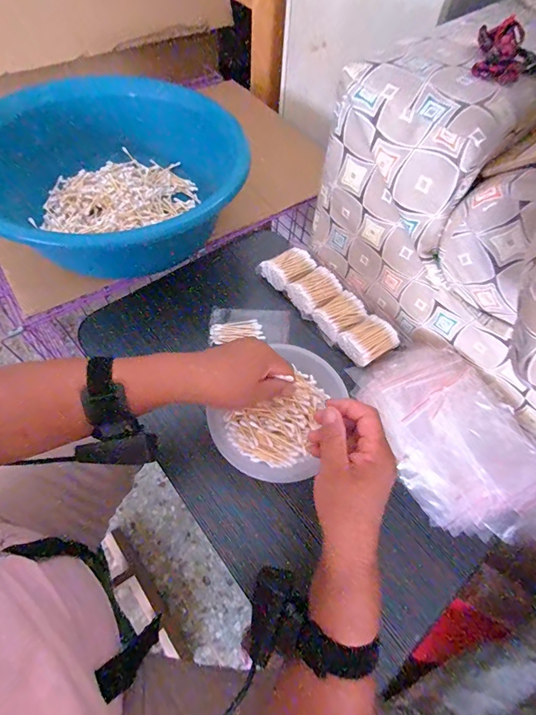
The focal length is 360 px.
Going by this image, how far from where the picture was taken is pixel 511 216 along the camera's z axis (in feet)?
1.149

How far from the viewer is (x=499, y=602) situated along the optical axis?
1.794 ft

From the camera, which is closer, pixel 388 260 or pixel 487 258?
pixel 487 258

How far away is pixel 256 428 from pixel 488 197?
1.122 feet

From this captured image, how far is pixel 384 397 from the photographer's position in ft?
1.505

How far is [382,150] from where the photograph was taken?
15.39 inches

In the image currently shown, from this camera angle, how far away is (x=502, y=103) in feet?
1.152

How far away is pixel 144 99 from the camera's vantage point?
0.628 m

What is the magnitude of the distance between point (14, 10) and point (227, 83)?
18.51 inches

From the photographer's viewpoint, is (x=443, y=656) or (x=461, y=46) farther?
(x=443, y=656)

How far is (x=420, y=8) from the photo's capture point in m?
0.555

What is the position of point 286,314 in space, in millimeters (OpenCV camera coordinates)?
(30, -69, 568)

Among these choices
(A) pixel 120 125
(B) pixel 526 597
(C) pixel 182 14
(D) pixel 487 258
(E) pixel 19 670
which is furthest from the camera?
(C) pixel 182 14

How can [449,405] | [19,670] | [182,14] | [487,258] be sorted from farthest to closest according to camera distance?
[182,14]
[449,405]
[487,258]
[19,670]

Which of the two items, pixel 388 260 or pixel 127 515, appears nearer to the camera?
pixel 388 260

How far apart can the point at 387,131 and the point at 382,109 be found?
0.073 ft

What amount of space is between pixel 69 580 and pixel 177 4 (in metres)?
1.137

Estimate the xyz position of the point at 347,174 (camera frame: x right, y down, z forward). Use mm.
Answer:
(103, -235, 459)

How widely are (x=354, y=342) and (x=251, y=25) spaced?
2.949ft

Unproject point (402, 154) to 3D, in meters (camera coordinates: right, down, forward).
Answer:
(0.143, -0.215, 0.380)

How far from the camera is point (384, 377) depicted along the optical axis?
1.553 ft

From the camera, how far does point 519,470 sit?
42.3 centimetres

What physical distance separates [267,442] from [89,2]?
979 mm
